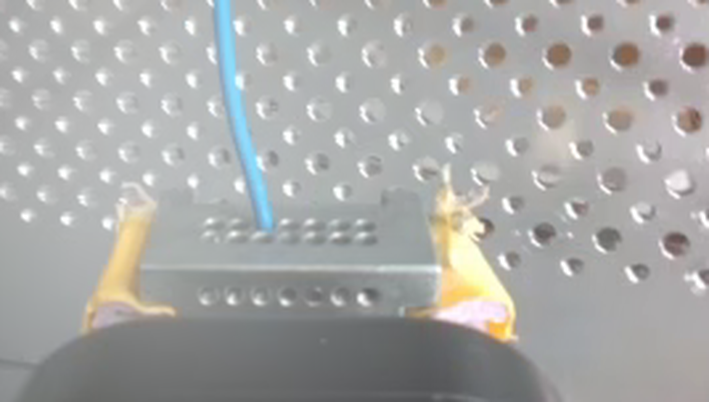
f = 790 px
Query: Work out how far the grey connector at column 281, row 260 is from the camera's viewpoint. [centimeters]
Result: 11.1
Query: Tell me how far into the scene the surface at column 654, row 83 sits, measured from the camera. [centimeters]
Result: 26.0
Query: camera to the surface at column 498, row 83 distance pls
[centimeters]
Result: 27.0
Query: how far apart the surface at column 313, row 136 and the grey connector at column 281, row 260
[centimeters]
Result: 18.1
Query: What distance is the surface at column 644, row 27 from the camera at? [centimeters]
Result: 25.6
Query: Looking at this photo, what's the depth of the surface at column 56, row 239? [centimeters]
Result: 32.7
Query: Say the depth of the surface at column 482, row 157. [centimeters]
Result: 27.5
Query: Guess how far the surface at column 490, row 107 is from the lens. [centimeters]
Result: 27.3
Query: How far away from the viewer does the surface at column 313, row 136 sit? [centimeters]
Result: 29.0
